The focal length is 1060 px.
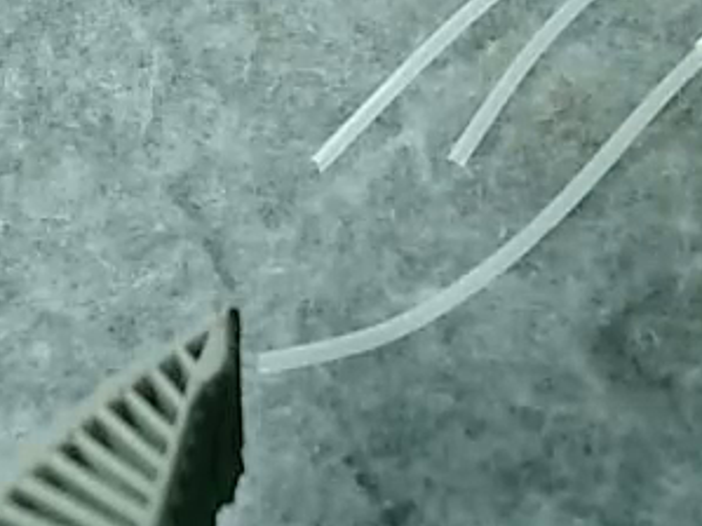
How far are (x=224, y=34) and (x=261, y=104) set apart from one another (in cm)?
1.6

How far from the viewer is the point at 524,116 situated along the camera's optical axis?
17.7cm

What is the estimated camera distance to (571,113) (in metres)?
0.176

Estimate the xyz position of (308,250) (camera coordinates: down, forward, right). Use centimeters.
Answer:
(-0.2, 17.3, -0.7)

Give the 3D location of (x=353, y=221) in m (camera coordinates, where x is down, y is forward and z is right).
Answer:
(-0.007, 0.174, 0.000)

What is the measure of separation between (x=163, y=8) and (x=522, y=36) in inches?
2.53

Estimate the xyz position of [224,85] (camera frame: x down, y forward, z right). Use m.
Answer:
(-0.031, 0.181, -0.022)

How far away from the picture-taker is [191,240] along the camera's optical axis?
0.175 m

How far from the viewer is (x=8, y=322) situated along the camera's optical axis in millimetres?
174

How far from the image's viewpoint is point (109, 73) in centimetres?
18.4

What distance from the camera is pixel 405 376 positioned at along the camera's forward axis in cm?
16.7

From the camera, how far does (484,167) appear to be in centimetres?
17.5

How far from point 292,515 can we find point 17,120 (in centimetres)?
8.3

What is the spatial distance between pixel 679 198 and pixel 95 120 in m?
0.099

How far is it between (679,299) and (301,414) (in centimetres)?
6.2

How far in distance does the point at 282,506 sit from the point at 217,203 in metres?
0.050

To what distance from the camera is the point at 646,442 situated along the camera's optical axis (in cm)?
16.3

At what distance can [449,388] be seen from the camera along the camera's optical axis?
167 mm
